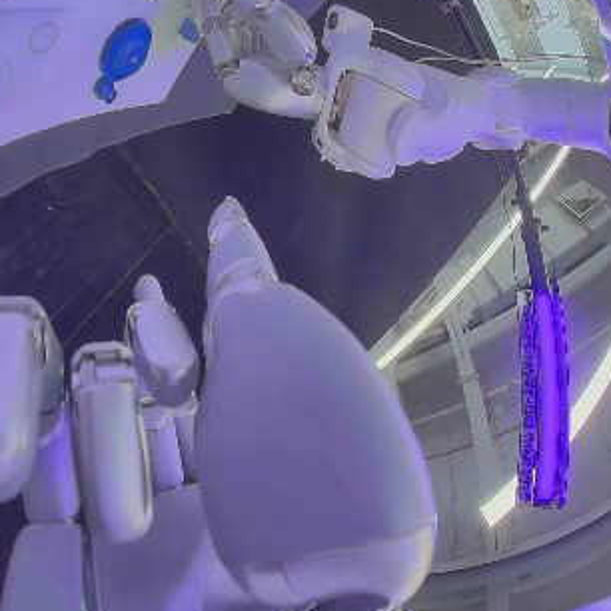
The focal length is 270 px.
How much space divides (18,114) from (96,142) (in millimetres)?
162

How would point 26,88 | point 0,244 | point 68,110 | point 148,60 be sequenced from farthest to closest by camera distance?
point 0,244 > point 148,60 > point 68,110 > point 26,88

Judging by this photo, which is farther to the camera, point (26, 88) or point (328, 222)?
point (328, 222)

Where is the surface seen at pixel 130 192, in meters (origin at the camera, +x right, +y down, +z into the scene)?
(-0.602, -0.338, 0.787)

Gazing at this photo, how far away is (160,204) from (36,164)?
78.1 centimetres

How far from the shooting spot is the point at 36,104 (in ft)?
0.420

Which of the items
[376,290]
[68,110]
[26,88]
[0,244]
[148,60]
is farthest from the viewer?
[376,290]

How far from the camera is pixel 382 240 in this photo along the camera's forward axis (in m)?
1.180

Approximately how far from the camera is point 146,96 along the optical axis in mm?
294

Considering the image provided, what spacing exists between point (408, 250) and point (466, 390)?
1.724m

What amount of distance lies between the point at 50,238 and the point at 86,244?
11.6 centimetres

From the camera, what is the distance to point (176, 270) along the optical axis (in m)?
0.896

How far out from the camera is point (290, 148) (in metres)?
0.951

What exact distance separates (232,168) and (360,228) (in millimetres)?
558

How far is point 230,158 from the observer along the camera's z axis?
3.031 ft

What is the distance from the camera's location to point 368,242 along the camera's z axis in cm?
117.3

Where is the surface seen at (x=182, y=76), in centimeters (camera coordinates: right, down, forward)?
(-17.3, -29.6, 33.8)

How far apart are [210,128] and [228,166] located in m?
0.134

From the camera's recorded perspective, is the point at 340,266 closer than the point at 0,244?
No

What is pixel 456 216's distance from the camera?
1.216m

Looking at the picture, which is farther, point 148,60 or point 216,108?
point 216,108

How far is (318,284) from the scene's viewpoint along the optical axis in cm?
120.3

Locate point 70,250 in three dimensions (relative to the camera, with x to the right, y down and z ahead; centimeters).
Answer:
(-67.3, -14.4, 57.6)
